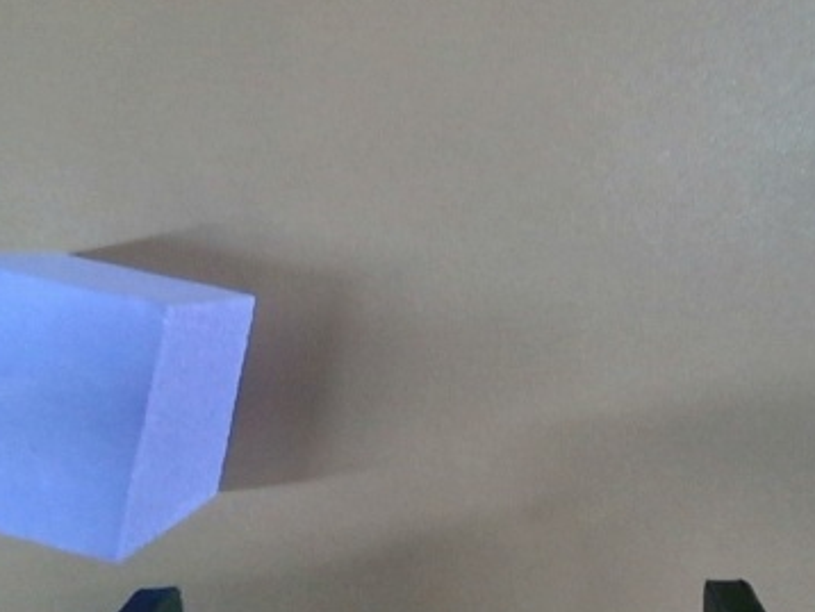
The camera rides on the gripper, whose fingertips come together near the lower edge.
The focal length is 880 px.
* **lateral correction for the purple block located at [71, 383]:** left
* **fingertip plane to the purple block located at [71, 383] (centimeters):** 4
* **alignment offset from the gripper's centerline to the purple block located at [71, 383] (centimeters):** left 9 and up 3
